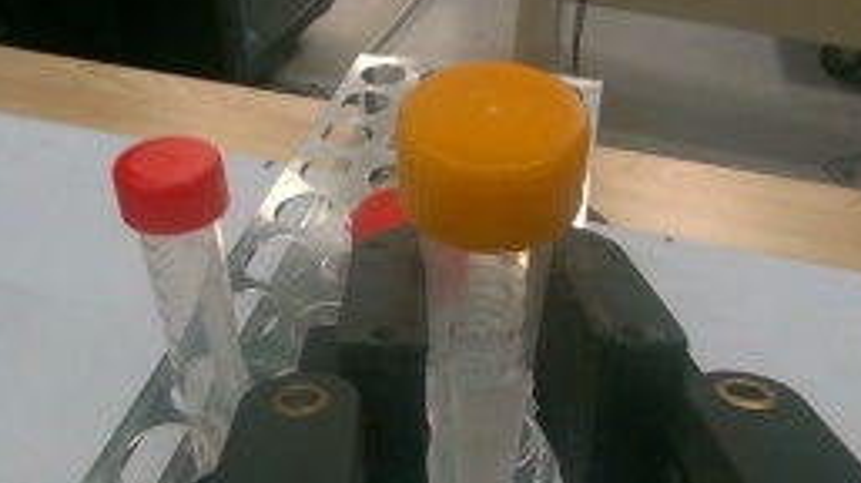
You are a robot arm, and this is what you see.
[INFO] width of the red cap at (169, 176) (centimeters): 2.0
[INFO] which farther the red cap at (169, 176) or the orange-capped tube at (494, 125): red cap
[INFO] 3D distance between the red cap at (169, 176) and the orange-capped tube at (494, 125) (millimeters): 88
